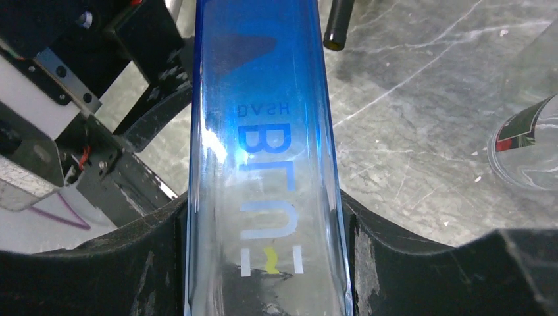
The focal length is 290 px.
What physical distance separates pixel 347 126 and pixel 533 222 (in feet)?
0.810

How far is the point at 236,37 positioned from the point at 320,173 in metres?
0.071

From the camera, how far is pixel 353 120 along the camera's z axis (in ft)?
1.320

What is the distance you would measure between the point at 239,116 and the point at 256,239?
48 mm

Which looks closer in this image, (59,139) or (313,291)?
(313,291)

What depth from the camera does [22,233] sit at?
0.565 m

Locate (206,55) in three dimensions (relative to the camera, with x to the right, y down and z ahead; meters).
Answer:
(-0.034, -0.044, 0.125)

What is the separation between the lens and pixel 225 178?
4.23 inches

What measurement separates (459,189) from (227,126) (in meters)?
0.348

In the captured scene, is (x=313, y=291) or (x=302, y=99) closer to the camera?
(x=313, y=291)

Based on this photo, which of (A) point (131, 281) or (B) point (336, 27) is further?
(B) point (336, 27)

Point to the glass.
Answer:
(264, 164)

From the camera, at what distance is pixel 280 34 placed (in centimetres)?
12.7

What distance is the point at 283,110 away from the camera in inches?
4.58

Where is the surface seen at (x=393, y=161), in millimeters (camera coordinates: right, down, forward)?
(147, 7, 382)

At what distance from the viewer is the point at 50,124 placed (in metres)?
0.151

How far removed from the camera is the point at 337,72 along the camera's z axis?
416 mm

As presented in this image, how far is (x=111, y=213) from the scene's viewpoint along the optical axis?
1.656 ft
